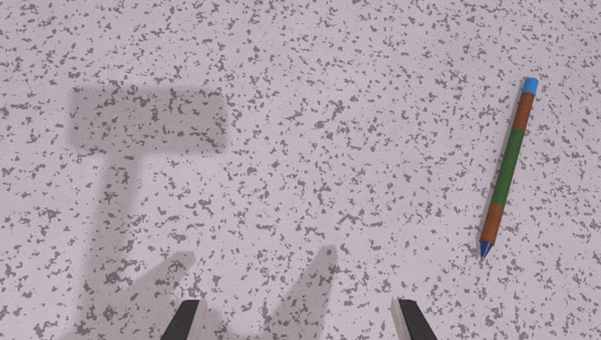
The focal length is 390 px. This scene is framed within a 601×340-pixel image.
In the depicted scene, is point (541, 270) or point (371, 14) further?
point (371, 14)

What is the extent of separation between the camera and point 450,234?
0.21 meters

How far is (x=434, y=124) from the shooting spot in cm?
22.4

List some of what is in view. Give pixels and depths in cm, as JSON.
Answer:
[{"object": "pen", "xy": [507, 168], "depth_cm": 21.5}]

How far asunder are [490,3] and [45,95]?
10.77 inches

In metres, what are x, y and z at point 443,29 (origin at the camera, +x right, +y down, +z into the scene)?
(0.091, -0.089, 0.245)

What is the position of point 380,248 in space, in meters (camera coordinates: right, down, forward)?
(0.041, 0.041, 0.199)

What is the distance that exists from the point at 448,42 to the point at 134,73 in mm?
188

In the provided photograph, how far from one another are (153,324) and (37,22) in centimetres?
17.1

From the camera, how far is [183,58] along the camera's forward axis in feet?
0.70

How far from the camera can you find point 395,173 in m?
0.21

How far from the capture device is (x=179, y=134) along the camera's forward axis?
0.20 meters

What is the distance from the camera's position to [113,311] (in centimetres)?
17.3

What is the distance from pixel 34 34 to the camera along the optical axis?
0.676ft

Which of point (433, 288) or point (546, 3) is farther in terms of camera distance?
point (546, 3)

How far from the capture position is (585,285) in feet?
0.68

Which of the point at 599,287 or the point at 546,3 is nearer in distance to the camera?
the point at 599,287

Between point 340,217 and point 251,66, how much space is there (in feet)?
0.32
